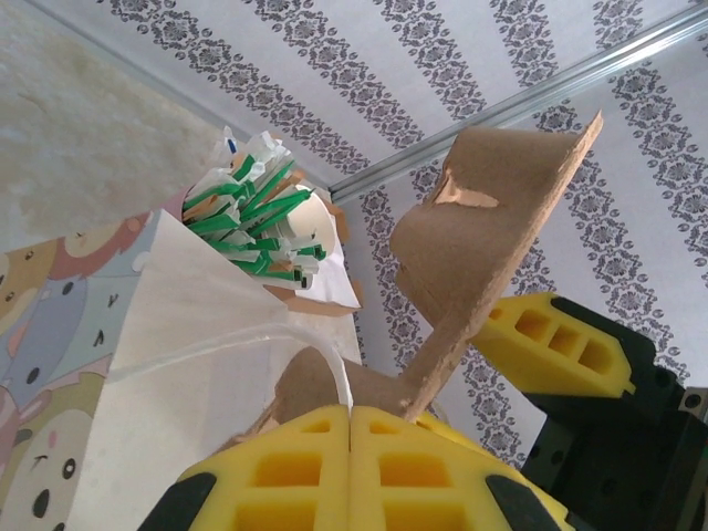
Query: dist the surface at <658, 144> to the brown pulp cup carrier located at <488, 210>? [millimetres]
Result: Roughly 770 millimetres in a straight line.
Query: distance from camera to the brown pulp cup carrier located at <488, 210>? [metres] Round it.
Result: It's 0.14 metres away.
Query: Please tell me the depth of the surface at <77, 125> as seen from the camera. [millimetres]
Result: Somewhere near 489 millimetres.
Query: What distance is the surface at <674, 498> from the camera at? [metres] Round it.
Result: Roughly 0.14 metres.
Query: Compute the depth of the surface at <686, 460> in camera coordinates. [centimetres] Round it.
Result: I'd estimate 14 centimetres.
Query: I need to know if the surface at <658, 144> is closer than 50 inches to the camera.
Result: yes
